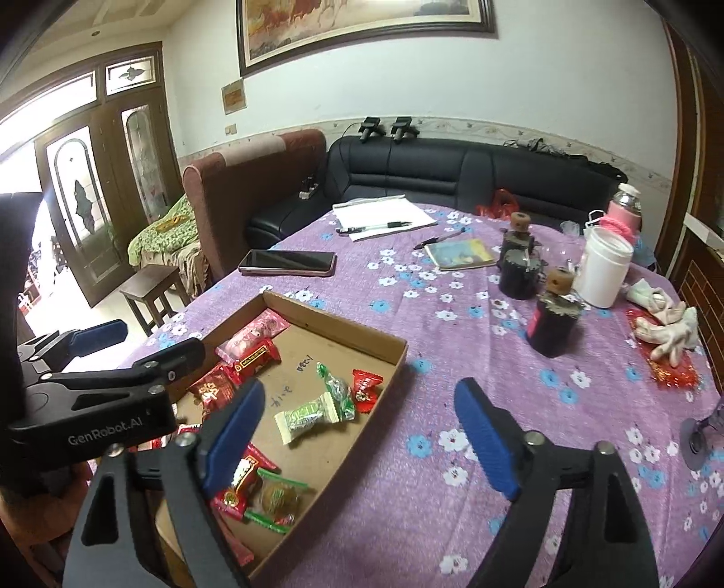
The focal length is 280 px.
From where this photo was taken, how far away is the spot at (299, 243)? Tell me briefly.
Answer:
The distance from the camera to the spot at (299, 243) is 51.9 cm.
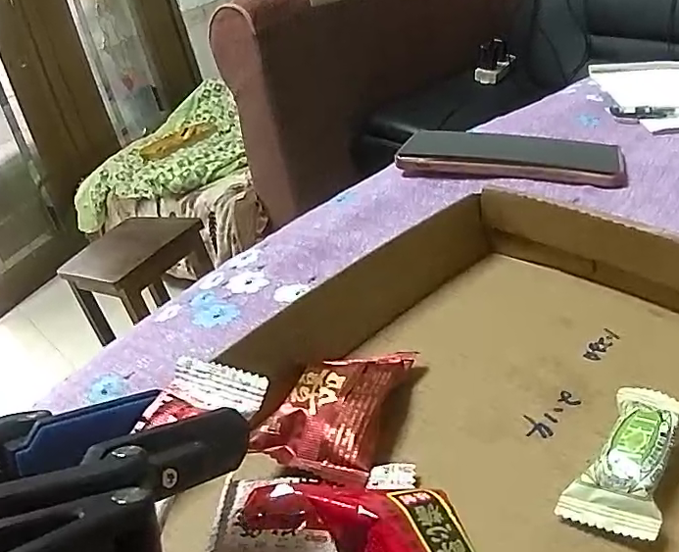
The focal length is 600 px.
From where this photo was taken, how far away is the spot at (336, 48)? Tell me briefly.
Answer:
The distance from the camera to the spot at (336, 48) is 134.8 cm.
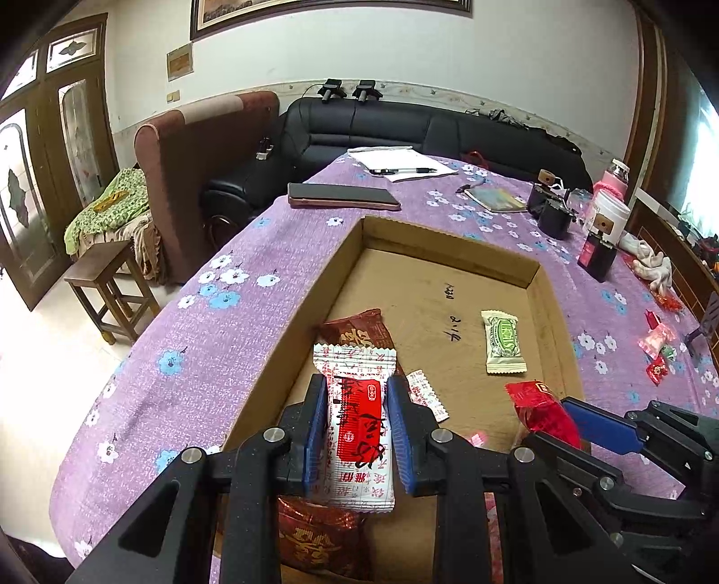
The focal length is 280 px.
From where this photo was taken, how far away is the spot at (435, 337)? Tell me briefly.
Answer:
The distance from the camera to the spot at (435, 337) is 21.4 cm.
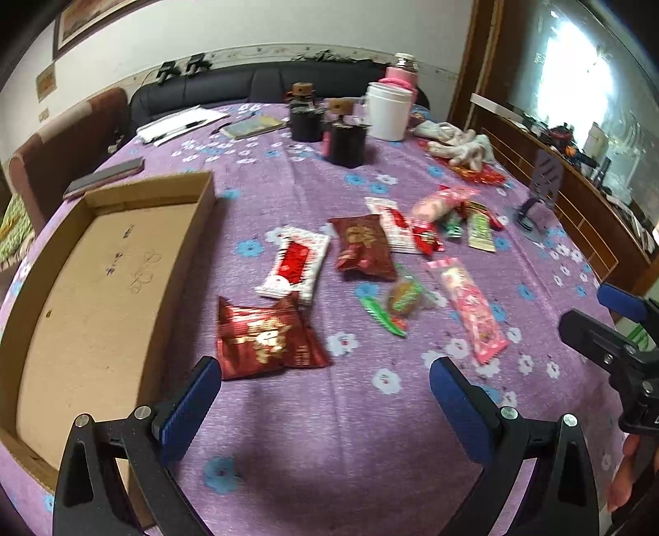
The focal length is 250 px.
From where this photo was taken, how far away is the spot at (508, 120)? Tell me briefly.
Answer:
The distance from the camera to the spot at (508, 120) is 75.9 cm.
